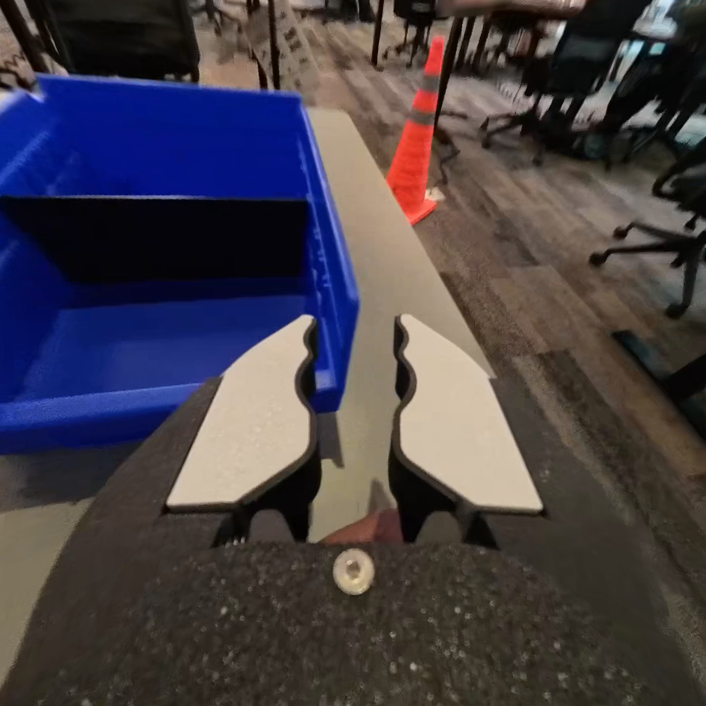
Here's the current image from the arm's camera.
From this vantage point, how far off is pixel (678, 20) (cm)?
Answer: About 201.8 cm from the camera.
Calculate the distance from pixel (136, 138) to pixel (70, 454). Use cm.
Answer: Around 27.5 cm.
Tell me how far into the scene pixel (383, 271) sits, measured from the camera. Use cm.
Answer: I'd estimate 31.9 cm.
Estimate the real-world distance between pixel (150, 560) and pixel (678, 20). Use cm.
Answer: Straight line: 361.8 cm.
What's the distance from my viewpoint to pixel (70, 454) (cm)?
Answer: Depth: 19.4 cm.
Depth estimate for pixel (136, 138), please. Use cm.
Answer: That's 29.6 cm.
